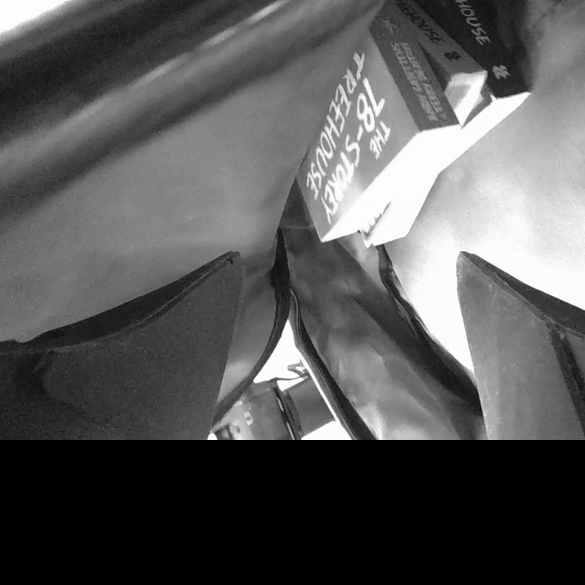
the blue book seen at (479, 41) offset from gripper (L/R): Right by 6.7 centimetres
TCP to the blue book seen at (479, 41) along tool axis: 10.0 centimetres
